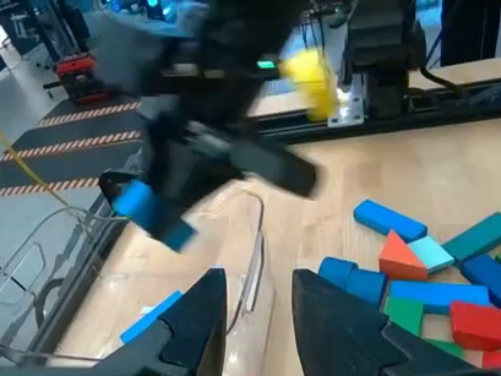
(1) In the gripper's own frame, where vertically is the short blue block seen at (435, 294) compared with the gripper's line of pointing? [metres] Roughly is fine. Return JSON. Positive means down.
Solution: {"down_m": 0.11}
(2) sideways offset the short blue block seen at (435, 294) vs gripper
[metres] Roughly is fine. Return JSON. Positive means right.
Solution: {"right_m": 0.17}
